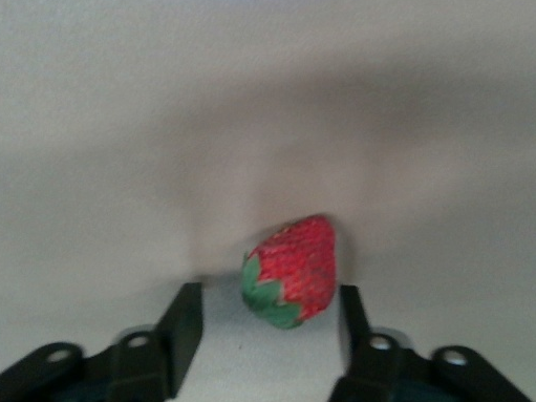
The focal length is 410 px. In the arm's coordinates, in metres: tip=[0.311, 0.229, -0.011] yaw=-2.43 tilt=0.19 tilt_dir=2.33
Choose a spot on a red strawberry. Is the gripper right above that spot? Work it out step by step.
Red strawberry: pixel (291, 269)
Spot straight below the gripper: (272, 305)
Error right in the image ≈ 0.008 m
Error up in the image ≈ 0.033 m
Image right, in the arm's axes = (cos(yaw), sin(yaw)) = (cos(-2.43), sin(-2.43)) = (-0.757, -0.653)
Image up, in the arm's axes = (-sin(yaw), cos(yaw)) = (0.653, -0.757)
Move = error right · image right + error up · image up = 0.008 · (-0.757, -0.653) + 0.033 · (0.653, -0.757) = (0.015, -0.030) m
New position = tip + move = (0.311, 0.229) + (0.015, -0.030) = (0.326, 0.199) m
Distance to move = √(0.015² + (-0.030)²) = 0.034 m
Lined up (within 0.02 m)? 0.034 ≥ 0.02, so no
